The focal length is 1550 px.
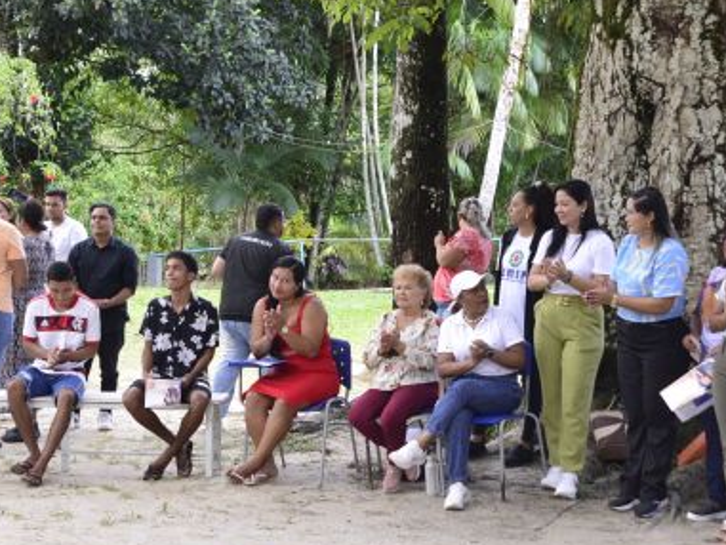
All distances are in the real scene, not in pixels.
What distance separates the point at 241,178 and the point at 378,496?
26.7 m

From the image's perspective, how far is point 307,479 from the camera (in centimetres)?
936

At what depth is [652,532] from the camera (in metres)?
7.80

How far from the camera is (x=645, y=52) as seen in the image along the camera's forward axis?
902 cm

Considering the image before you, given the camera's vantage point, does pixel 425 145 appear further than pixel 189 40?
No

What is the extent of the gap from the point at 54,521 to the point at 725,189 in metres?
4.16

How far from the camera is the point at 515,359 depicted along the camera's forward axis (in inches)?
337

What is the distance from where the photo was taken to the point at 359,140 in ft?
117

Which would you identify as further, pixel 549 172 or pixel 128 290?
pixel 549 172

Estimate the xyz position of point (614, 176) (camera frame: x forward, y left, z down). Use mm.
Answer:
(9181, -1448, -553)

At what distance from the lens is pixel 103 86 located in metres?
36.1

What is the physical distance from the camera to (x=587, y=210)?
8.53m

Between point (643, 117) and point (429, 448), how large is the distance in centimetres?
226

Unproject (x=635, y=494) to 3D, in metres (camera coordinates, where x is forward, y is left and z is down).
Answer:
(8.38, -1.45, 1.19)

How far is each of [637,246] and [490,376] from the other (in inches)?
42.9

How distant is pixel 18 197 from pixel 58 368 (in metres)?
11.6

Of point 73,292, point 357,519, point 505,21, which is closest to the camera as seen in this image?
point 357,519

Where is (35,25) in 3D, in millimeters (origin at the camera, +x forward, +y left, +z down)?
(19196, 4091, -3090)

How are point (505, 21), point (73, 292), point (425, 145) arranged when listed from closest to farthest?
1. point (73, 292)
2. point (425, 145)
3. point (505, 21)

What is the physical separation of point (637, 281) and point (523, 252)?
97cm

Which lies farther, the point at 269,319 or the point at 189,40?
the point at 189,40

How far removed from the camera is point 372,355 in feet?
29.4

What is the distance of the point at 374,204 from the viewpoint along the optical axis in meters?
34.5
